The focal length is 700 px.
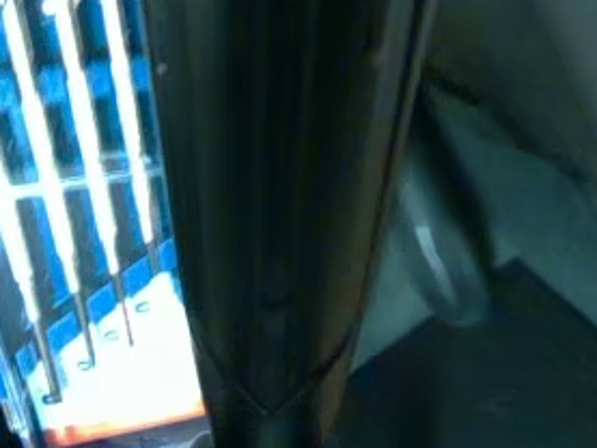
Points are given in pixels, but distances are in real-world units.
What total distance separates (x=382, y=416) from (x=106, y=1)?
0.141m

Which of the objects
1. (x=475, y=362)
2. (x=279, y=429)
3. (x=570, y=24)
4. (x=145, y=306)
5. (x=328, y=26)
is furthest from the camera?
(x=475, y=362)

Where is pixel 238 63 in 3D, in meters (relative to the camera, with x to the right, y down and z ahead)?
(-0.004, -0.011, 0.048)

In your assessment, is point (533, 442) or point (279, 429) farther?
point (533, 442)

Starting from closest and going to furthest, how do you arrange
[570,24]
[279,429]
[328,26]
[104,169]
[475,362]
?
[328,26], [279,429], [570,24], [104,169], [475,362]

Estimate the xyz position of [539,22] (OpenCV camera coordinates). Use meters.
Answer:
(0.037, -0.031, 0.110)

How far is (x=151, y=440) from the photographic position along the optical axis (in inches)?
7.41

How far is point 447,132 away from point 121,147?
87 millimetres

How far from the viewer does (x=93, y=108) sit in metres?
0.139

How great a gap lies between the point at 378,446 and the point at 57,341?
0.096 m

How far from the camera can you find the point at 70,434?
182 mm

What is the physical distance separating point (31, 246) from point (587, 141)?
113 millimetres

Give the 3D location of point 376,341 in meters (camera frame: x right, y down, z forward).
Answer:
(0.025, 0.038, 0.227)

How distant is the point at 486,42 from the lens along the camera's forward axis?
13.0 centimetres

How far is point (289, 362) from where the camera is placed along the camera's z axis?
6.4cm

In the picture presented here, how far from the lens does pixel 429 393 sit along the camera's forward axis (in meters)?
0.206

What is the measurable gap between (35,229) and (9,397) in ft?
0.155

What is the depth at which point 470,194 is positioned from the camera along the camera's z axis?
0.660 ft

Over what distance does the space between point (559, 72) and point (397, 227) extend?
0.090m

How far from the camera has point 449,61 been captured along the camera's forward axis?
15.1cm

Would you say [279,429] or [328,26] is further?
[279,429]

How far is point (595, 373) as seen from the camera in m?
0.181
